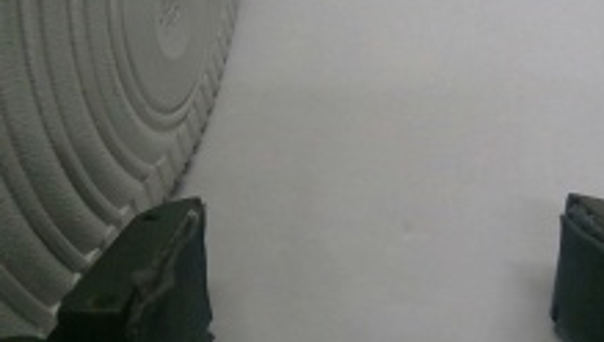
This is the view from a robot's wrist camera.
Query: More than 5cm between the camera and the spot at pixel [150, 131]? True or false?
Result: True.
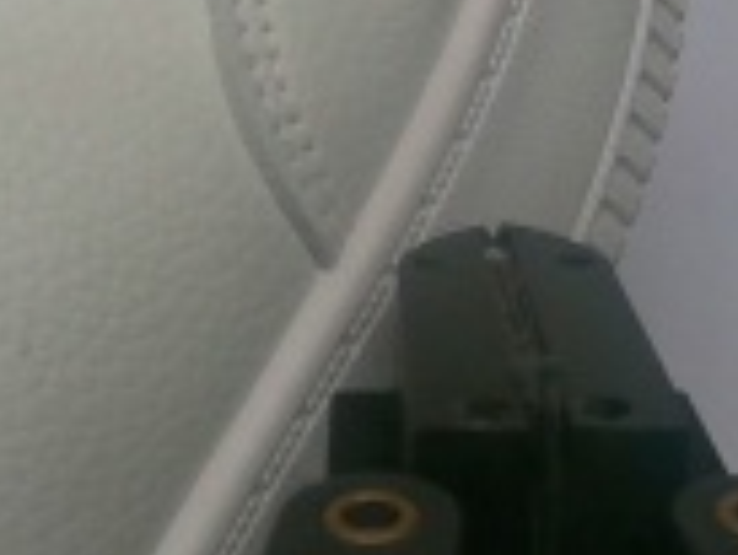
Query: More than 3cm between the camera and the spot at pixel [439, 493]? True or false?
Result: True.
